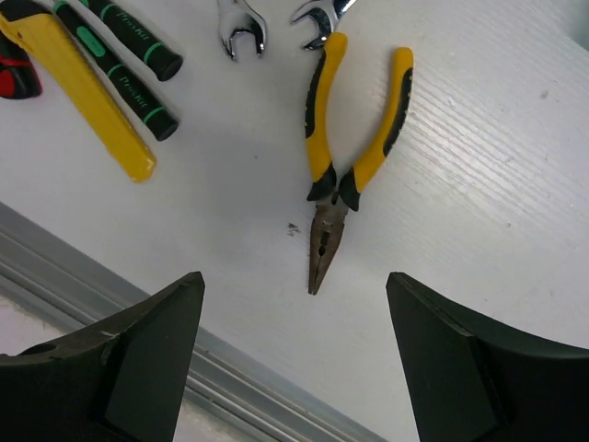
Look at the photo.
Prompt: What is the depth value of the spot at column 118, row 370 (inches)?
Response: 3.1 inches

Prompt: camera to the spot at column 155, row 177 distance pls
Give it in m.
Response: 0.250 meters

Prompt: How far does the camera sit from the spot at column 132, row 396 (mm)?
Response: 85 millimeters

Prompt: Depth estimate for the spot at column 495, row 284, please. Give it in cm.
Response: 24.2 centimeters

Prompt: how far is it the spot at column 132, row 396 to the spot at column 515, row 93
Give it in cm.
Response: 23.1 centimeters

